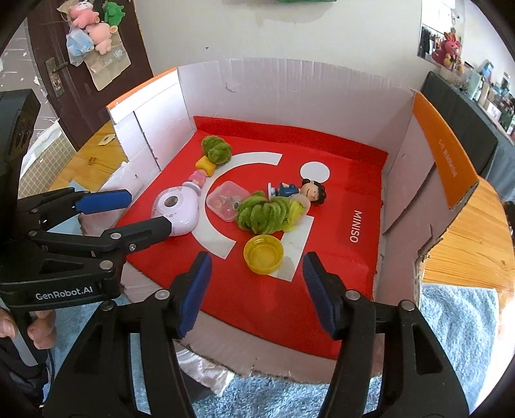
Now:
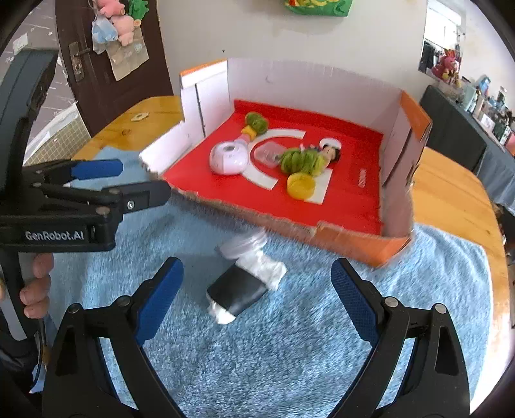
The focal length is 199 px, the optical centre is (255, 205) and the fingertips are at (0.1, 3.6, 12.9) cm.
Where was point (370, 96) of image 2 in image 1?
[371, 102]
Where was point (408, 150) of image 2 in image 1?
[427, 199]
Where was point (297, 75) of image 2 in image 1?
[265, 78]
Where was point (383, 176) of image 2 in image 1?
[386, 219]
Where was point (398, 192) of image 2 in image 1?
[404, 264]
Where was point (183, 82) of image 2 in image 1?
[114, 115]
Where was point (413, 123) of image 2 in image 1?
[438, 157]
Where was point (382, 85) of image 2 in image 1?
[387, 85]
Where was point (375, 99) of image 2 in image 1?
[377, 105]
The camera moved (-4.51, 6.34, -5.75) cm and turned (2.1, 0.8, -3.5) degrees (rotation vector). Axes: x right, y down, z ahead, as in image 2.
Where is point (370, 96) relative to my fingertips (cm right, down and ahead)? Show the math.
In image 1: (371, 102)
Lens distortion: too large to triangulate
Depth by eye ≈ 21.1 cm
Right of the camera ≈ 15.9 cm
Down from the camera ≈ -15.0 cm
Offset = (right, down, depth) - fingertips = (15.9, -15.0, 21.1) - (0.1, 3.6, 12.9) = (15.8, -18.6, 8.2) cm
Between the fingers? no
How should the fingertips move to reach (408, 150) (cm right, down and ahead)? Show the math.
In image 1: (427, 199)
Lens distortion: too large to triangulate
Depth by eye ≈ 15.4 cm
Right of the camera ≈ 15.7 cm
Down from the camera ≈ -5.6 cm
Offset = (right, down, depth) - fingertips = (15.7, -5.6, 15.4) - (0.1, 3.6, 12.9) = (15.6, -9.2, 2.5) cm
Between the fingers? no
